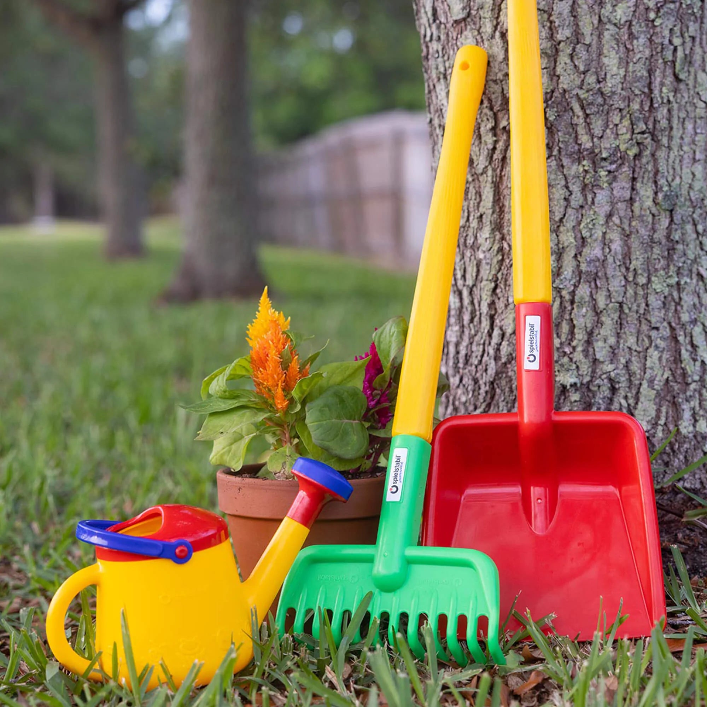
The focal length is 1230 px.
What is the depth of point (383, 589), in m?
1.03
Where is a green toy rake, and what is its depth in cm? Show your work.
Position in the image: (395, 546)
Edge pixels: (391, 640), (467, 46)
Size in the image = √((467 − 391)² + (640 − 46)²) = 599 px
True size ≈ 51.5 cm
Depth = focal length × true size ÷ size in the image = 1230 × 51.5 ÷ 599 = 105.8 cm
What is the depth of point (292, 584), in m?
1.06
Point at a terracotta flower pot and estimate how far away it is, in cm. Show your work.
Position in the image: (274, 504)
Edge pixels: (226, 514), (379, 514)
Size in the image = 379 − 226 = 153 px
True size ≈ 13.7 cm
Depth = focal length × true size ÷ size in the image = 1230 × 13.7 ÷ 153 = 110.1 cm
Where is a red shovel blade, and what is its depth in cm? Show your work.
Position in the image: (577, 526)
Edge pixels: (435, 433), (664, 601)
Size in the image = √((664 − 435)² + (601 − 433)²) = 284 px
True size ≈ 26.0 cm
Depth = focal length × true size ÷ size in the image = 1230 × 26.0 ÷ 284 = 112.6 cm
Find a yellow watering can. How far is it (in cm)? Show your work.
Position in the image: (182, 584)
Edge pixels: (53, 650), (352, 489)
Size in the image = √((352 − 53)² + (650 − 489)²) = 340 px
True size ≈ 27.8 cm
Depth = focal length × true size ÷ size in the image = 1230 × 27.8 ÷ 340 = 100.6 cm
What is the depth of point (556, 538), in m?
1.13
